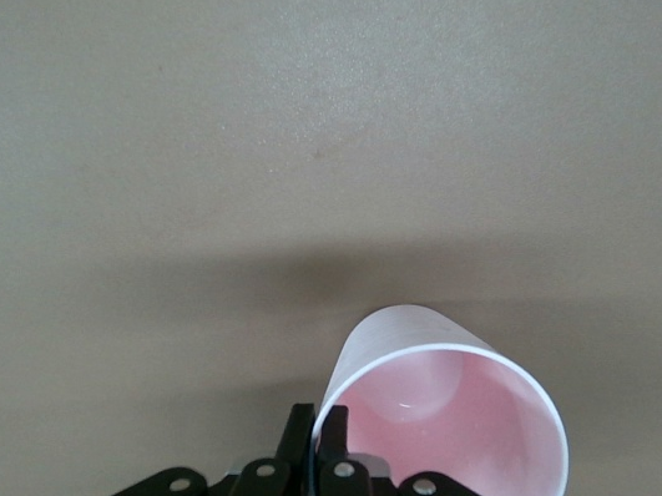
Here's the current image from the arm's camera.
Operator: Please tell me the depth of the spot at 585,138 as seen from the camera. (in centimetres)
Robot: About 18.9 centimetres.
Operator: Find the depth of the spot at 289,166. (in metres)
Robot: Looks like 0.198 metres.
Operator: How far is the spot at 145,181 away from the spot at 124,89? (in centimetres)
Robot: ~3.7 centimetres
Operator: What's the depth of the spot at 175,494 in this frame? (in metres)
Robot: It's roughly 0.107 metres from the lens.
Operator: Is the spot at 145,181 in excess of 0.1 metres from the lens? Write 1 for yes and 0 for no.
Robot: 1
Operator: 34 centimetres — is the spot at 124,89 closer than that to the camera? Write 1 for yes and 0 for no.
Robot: 1
